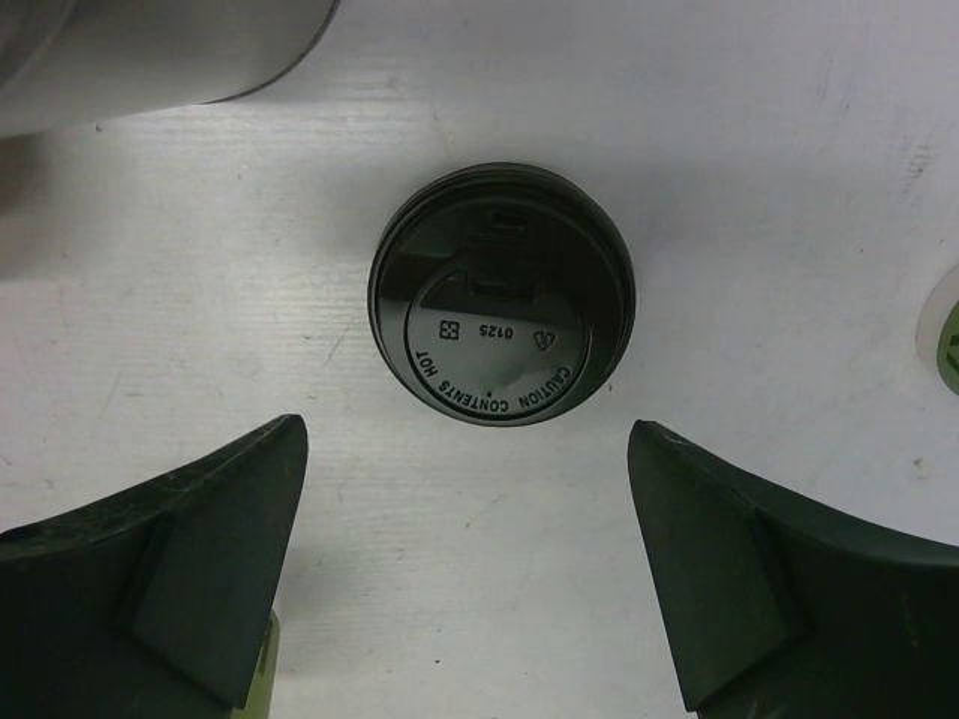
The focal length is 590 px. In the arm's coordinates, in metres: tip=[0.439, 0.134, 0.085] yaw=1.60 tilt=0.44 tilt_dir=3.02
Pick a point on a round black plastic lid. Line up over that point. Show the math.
Round black plastic lid: at (502, 300)
Spot straight below the gripper: (457, 354)
Offset right in the image: about 0.015 m
Offset up in the image: about 0.019 m
Image right, in the arm's axes = (cos(yaw), sin(yaw)) = (cos(1.60), sin(1.60)) = (-0.029, 1.000)
Image up, in the arm's axes = (-sin(yaw), cos(yaw)) = (-1.000, -0.029)
Move = offset right * image right + offset up * image up = 0.015 * (-0.029, 1.000) + 0.019 * (-1.000, -0.029) = (-0.019, 0.014) m
Target = tip + move = (0.439, 0.134) + (-0.019, 0.014) = (0.420, 0.148) m
Distance to move = sqrt((-0.019)^2 + 0.014^2) = 0.024 m
Already lined up (within 0.02 m)? 0.024 >= 0.02, so no
